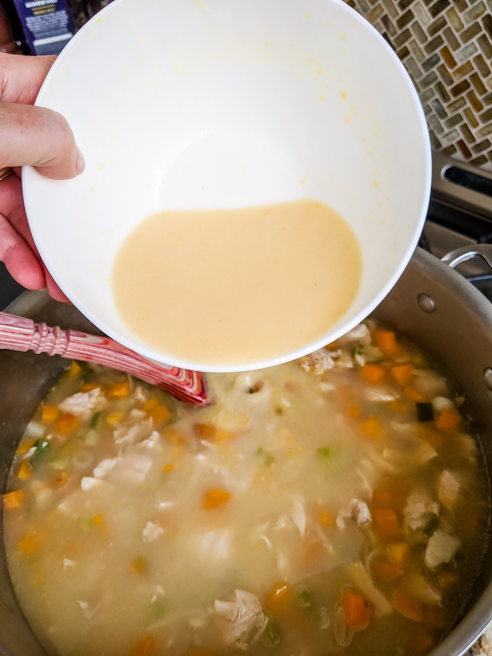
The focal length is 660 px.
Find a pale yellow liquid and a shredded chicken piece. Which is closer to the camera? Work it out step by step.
Pale yellow liquid: at (237, 281), depth ≈ 29.1 cm
Shredded chicken piece: at (242, 618), depth ≈ 33.6 cm
Depths: 29.1 < 33.6
Answer: pale yellow liquid
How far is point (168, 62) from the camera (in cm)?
30.4
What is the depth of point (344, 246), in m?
0.30
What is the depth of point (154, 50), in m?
0.30
